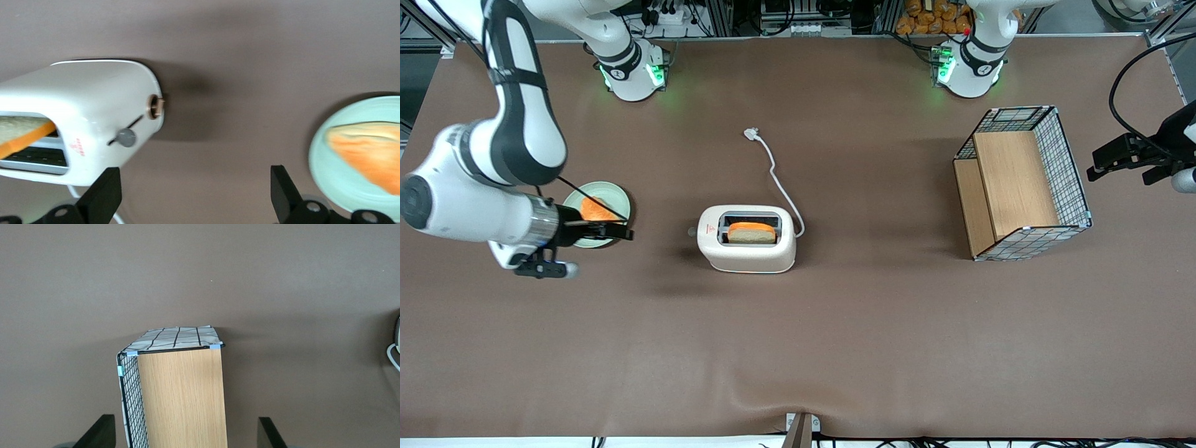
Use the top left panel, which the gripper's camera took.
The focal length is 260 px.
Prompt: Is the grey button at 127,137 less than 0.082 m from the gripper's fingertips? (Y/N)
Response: N

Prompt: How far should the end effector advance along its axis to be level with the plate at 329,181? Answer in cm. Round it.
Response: 22 cm

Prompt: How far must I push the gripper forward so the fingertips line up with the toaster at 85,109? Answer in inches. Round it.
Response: 5 in

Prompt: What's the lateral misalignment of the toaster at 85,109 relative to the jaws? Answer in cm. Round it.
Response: 13 cm left

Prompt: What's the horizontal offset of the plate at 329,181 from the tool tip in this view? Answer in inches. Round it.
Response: 7 in right

